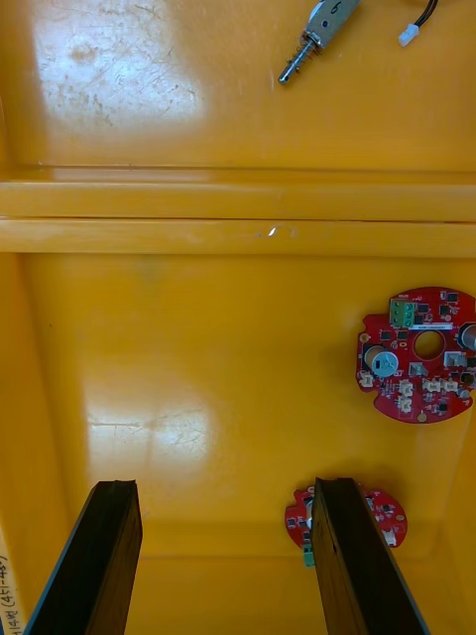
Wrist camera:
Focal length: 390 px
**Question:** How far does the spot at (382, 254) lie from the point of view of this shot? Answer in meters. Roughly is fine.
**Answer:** Relative to the camera, the spot at (382, 254) sits at a depth of 0.17 m.

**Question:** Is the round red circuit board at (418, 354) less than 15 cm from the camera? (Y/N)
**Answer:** N

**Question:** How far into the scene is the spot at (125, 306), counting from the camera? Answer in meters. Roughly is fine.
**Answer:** The camera is separated from the spot at (125, 306) by 0.25 m.

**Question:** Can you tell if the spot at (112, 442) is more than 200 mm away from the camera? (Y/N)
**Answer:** Y

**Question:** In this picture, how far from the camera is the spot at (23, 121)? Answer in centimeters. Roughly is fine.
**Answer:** From the lens, the spot at (23, 121) is about 21 cm away.

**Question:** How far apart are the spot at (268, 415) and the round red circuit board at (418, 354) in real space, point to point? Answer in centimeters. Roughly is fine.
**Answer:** The actual distance between the spot at (268, 415) and the round red circuit board at (418, 354) is close to 11 cm.

